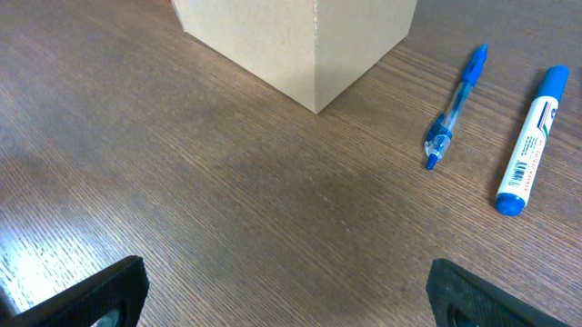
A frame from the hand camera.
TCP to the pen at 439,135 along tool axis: 13.1 centimeters.
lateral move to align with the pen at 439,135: Right by 10.9 centimeters.
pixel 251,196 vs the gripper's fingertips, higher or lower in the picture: Higher.
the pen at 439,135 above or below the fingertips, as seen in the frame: Above.
